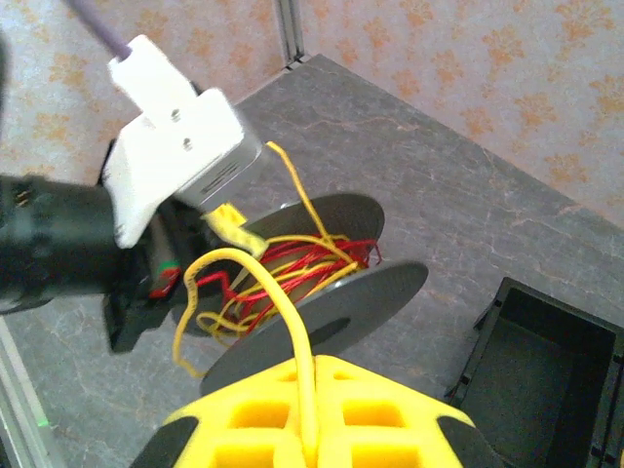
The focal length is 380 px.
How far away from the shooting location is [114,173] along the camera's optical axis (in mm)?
186

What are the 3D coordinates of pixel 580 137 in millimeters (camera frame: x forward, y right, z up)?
(484, 339, 119)

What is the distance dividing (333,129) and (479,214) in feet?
0.920

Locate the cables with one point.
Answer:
(293, 268)

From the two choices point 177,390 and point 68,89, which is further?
point 68,89

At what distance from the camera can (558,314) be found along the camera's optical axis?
39.5cm

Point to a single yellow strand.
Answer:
[304, 341]

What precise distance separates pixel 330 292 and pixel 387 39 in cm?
53.7

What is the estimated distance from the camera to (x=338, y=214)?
0.280 meters

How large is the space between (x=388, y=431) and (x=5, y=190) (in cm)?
17.7

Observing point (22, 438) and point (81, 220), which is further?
point (22, 438)

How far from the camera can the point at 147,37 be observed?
61.2cm

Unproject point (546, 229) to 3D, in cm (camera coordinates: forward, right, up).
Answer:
(52.0, 31.7, 0.2)

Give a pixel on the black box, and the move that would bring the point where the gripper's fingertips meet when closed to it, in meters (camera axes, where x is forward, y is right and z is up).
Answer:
(546, 362), offset (0.336, 0.262, -0.114)

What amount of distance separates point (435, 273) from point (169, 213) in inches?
15.43

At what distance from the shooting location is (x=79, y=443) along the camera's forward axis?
1.430 feet

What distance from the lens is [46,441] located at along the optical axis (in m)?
0.440

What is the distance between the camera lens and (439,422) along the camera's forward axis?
0.062 m

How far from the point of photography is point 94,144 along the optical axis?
65.8 centimetres

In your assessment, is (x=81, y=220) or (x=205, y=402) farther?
(x=81, y=220)
